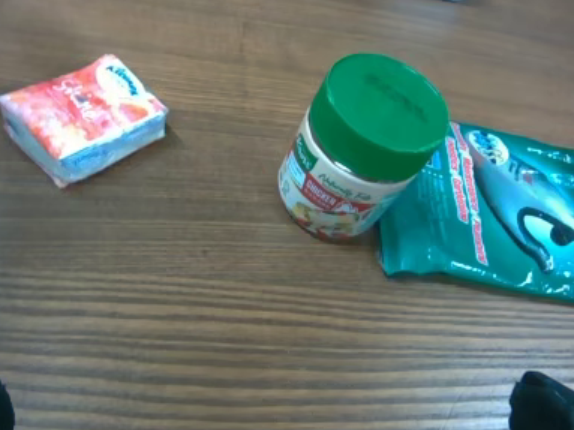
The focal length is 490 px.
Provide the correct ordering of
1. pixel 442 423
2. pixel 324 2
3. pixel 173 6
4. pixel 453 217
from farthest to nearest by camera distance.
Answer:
pixel 324 2
pixel 173 6
pixel 453 217
pixel 442 423

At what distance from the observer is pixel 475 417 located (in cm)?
25.7

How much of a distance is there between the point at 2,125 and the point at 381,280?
234 mm

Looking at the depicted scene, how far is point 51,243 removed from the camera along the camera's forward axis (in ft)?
0.782

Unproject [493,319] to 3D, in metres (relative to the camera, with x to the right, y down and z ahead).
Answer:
(0.123, 0.063, 0.295)

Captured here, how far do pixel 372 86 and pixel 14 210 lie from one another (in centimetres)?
19.1

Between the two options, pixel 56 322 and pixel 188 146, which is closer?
pixel 56 322

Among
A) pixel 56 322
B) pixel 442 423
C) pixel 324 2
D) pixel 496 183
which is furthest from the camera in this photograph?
pixel 324 2

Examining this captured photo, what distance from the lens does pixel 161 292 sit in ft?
0.795

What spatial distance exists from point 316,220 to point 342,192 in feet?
0.102

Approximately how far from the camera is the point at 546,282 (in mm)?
307

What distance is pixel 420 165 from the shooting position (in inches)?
9.39

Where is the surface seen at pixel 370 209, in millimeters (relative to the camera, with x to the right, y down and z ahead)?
(44, -3, 260)

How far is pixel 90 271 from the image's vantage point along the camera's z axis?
0.237m

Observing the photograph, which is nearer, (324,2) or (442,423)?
(442,423)

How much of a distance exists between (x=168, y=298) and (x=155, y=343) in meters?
0.024

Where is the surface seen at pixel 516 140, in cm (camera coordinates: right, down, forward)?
(17.2, -5.6, 37.5)

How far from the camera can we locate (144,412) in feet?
0.690

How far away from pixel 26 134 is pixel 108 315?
10.3cm

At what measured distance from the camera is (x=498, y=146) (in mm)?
363

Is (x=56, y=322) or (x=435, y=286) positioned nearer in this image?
(x=56, y=322)

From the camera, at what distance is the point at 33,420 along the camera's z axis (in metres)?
0.196

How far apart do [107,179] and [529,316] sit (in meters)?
0.265
